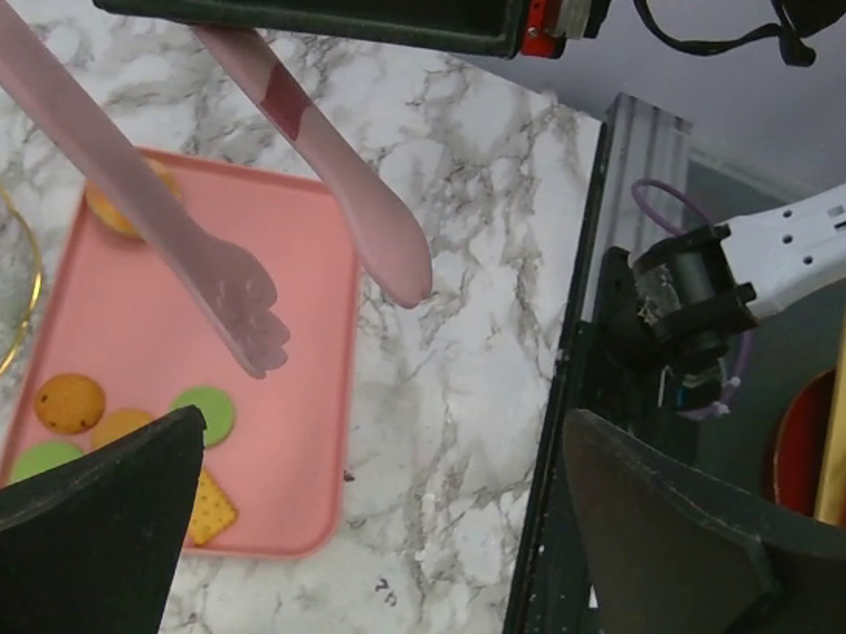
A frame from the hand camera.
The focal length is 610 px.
**Question:** how much left or right till im lined up with the yellow cracker
Options: 12 cm right | 12 cm left
**Answer:** 12 cm left

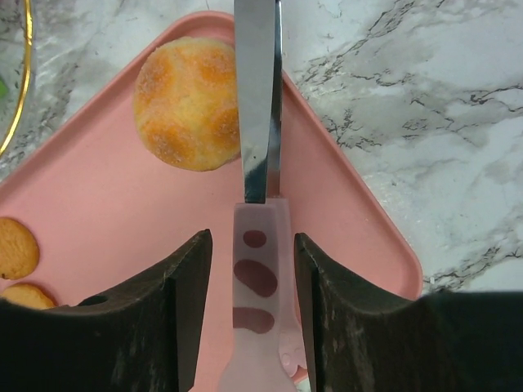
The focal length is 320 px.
**Question:** how much left or right till im lined up with the bun seen at column 185, row 102
Options: 3 cm right | 3 cm left
**Answer:** 3 cm left

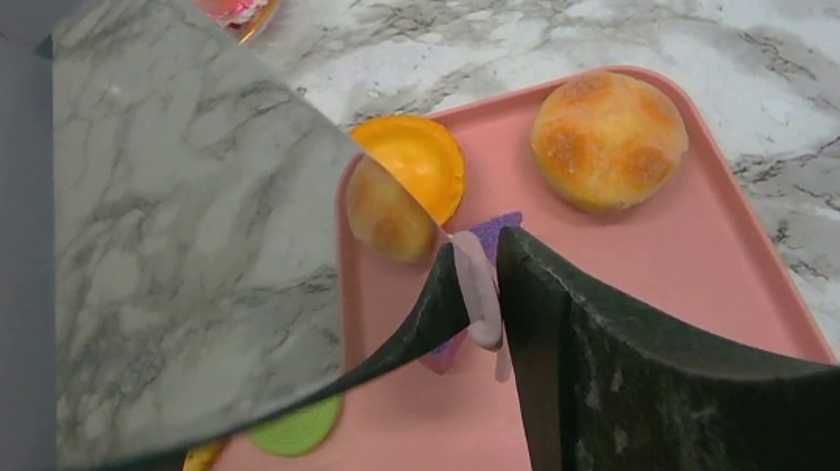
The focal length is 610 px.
**Question:** how much left or right till im lined up with the pink tray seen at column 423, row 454
Options: 2 cm left | 2 cm right
**Answer:** 2 cm right

